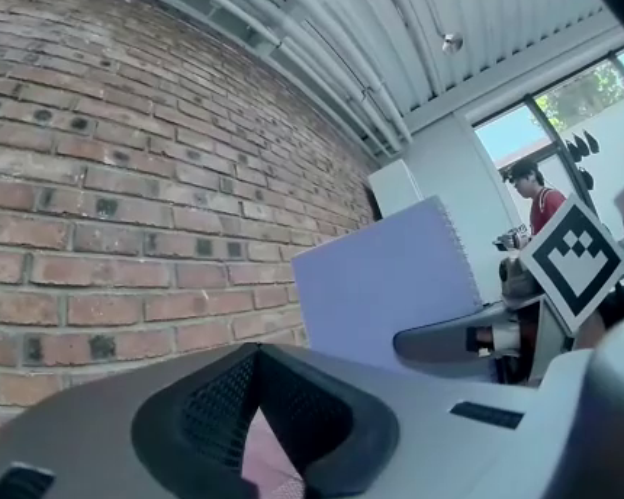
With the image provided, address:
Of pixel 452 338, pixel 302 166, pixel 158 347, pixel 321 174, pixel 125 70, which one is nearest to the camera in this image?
pixel 452 338

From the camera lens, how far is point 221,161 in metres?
0.531

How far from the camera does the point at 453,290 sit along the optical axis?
0.192 meters

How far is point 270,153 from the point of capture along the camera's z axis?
744 millimetres

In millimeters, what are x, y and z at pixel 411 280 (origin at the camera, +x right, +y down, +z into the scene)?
(96, 30, 210)

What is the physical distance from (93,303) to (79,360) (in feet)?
0.293

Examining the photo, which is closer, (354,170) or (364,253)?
(364,253)

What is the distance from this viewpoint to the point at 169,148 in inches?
15.92

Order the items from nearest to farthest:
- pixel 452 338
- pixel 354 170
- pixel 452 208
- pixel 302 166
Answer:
pixel 452 338 < pixel 302 166 < pixel 354 170 < pixel 452 208

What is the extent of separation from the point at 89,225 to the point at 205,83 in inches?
24.98

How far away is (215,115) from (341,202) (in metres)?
0.743

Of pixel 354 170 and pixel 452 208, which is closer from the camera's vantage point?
pixel 354 170

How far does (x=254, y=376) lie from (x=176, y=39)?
3.446ft

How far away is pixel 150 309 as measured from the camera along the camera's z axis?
299 mm

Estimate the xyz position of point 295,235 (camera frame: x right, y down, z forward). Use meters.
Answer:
(-0.053, -0.044, 0.707)

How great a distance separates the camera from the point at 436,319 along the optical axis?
0.638 ft

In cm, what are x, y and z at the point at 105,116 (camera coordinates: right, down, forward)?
(-42.2, -28.2, 28.2)

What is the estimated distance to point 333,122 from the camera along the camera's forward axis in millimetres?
1656

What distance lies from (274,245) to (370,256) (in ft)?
1.368

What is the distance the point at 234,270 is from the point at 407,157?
2.691m

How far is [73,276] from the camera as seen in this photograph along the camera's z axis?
208 millimetres

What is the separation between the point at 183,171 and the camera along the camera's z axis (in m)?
0.424

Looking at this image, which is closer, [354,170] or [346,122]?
[354,170]
